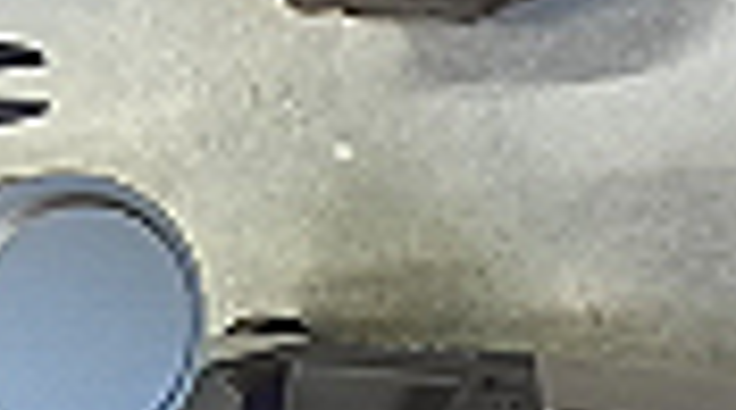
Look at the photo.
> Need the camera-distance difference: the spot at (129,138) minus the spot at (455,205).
approx. 39.4 centimeters
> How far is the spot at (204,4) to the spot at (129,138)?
approx. 24.8 centimeters
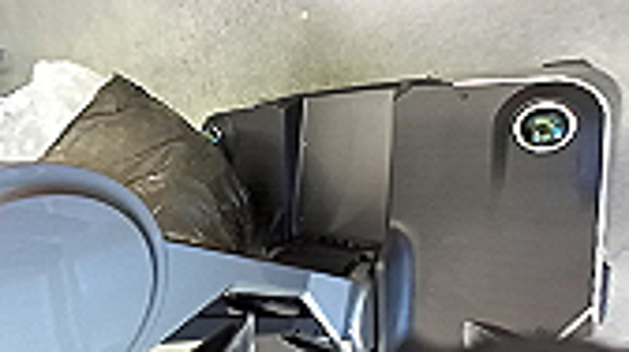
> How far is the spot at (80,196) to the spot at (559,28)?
approx. 68.8 centimeters
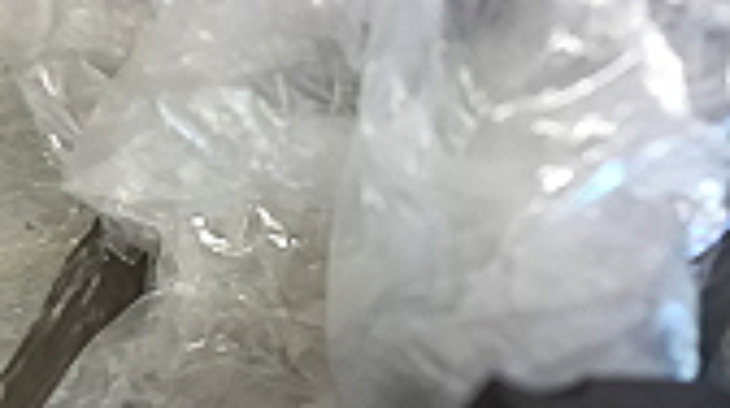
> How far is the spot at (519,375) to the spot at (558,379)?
approx. 1.0 centimeters
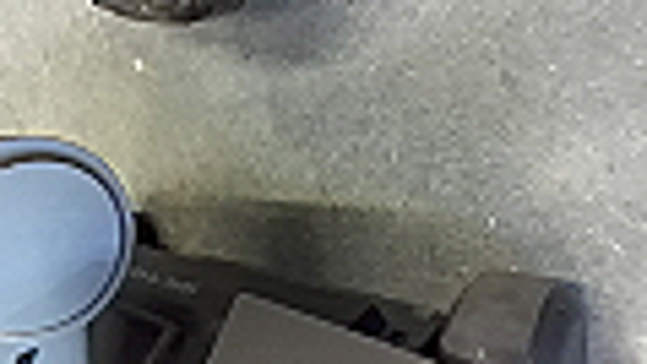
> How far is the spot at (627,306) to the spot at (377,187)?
approx. 21.9 centimeters
